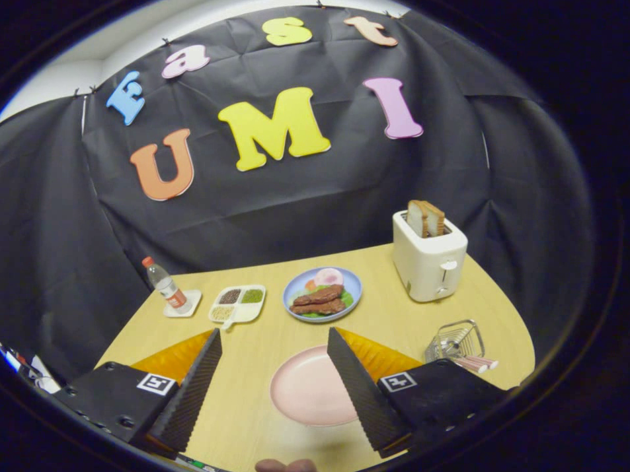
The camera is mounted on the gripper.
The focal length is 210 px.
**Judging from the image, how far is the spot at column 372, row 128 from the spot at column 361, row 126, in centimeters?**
About 4.0 cm.

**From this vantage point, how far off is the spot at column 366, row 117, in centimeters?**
About 63.6 cm.

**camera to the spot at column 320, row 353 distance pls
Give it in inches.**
About 13.6 in.

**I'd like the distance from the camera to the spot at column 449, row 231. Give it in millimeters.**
About 413 mm.

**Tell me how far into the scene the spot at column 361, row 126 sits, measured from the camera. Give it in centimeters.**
About 65.4 cm.

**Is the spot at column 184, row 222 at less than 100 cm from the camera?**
Yes.

